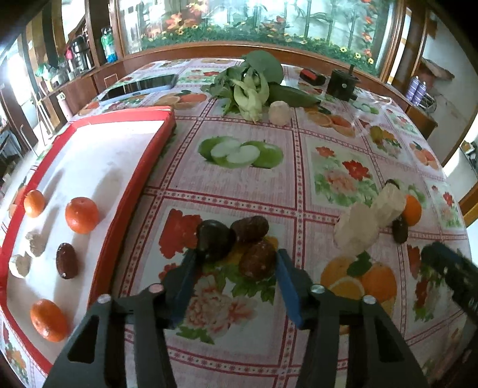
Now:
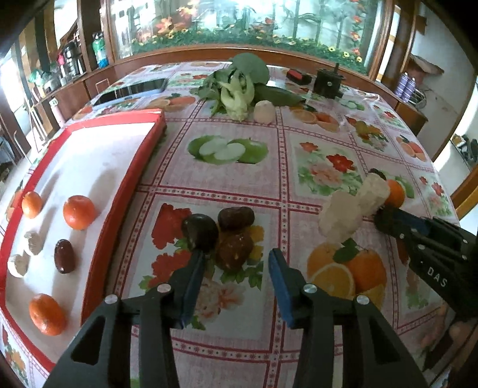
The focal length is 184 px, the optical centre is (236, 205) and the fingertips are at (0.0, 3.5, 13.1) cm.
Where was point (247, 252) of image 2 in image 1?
[261, 266]
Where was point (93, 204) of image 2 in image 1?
[97, 207]
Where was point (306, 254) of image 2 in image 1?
[320, 268]
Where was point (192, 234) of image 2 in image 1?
[203, 243]
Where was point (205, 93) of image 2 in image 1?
[216, 91]
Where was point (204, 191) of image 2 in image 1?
[216, 196]
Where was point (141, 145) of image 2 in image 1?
[149, 145]
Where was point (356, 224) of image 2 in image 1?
[373, 239]
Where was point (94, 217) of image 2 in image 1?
[98, 220]
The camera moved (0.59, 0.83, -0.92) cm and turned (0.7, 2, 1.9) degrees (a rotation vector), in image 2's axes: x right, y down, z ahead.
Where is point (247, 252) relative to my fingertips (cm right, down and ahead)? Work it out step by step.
In image 1: (261, 266)
Lens distortion: too large to triangulate
Estimated depth: about 12.1 cm
Right of the camera = (x - centre x) * depth / focal length = (247 - 236) * 12.1 / 184 = 0.7 cm
Down from the camera = (y - centre y) * depth / focal length = (252 - 205) * 12.1 / 184 = 3.1 cm
From the fingertips = (right, down, depth) - fingertips = (0.7, 3.1, 12.1) - (0.0, 3.5, 13.1) = (0.7, -0.4, -1.0) cm
Is that point where the fingertips would close? yes
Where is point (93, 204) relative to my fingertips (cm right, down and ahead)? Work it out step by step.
In image 1: (97, 207)
Lens distortion: too large to triangulate
Estimated depth: about 13.1 cm
Right of the camera: about -13.0 cm
Down from the camera: about -0.1 cm
From the fingertips = (right, down, depth) - fingertips = (-13.0, -0.1, 13.1) - (0.0, 3.5, 13.1) = (-13.0, -3.6, 0.0) cm
Is that point where the fingertips would close? no
